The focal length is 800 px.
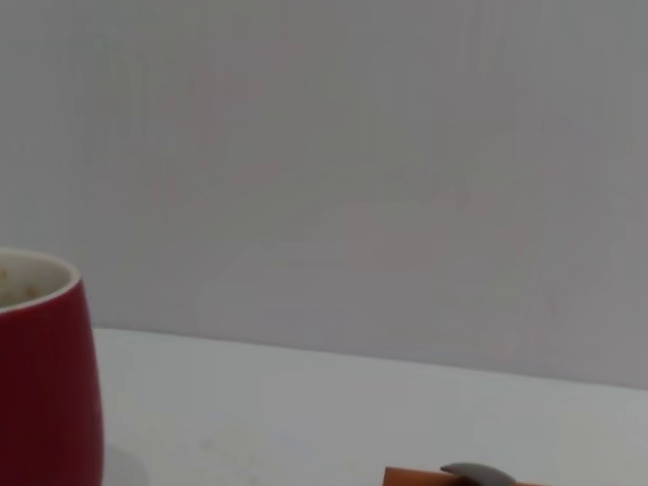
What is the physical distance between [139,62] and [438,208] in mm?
176

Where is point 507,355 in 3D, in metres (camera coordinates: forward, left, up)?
(0.438, -0.101, -0.062)

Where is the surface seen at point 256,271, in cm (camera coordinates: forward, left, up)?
(44.9, 3.8, -1.6)

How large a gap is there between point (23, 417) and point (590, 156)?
0.294 metres

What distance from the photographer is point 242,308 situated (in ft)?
1.498

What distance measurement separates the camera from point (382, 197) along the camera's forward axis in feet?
1.395

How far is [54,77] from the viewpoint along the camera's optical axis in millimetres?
435

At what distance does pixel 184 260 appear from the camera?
45.4 centimetres

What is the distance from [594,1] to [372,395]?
0.221 metres

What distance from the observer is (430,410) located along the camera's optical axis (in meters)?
0.388

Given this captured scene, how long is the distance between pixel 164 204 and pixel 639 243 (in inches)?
10.04

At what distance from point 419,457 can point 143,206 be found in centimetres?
20.9

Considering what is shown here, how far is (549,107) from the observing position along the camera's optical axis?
1.306 feet

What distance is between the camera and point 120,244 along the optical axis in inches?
18.03

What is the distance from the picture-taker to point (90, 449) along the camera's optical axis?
0.255m

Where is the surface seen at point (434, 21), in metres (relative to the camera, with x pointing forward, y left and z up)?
(0.395, -0.055, 0.110)

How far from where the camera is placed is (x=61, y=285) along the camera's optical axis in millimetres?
271

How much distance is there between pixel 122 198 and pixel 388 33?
0.567 feet
